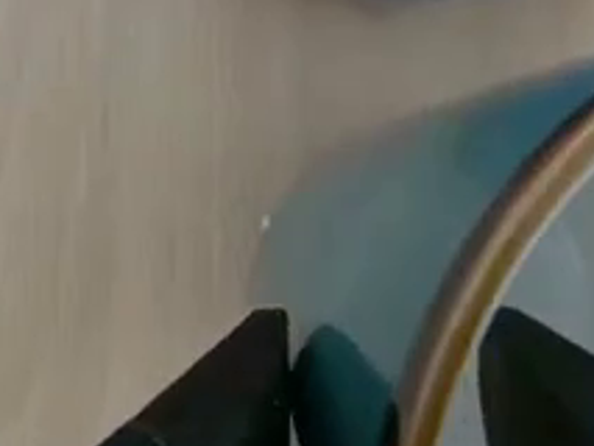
real distance the spot at <40, 101> to the spot at <93, 355>: 2.0 inches
depth of the spot at <285, 188>: 7.4 inches
estimated depth of the spot at <40, 101>: 7.0 inches
camera-to-spot at <121, 32> distance: 7.0 inches
3D dist the spot at <121, 32> to the spot at <285, 188>: 1.8 inches
the spot at <93, 355> depth (from camera): 7.2 inches
the spot at <458, 48> depth value: 7.7 inches
distance from the spot at <458, 48> to the spot at <232, 252>: 2.6 inches
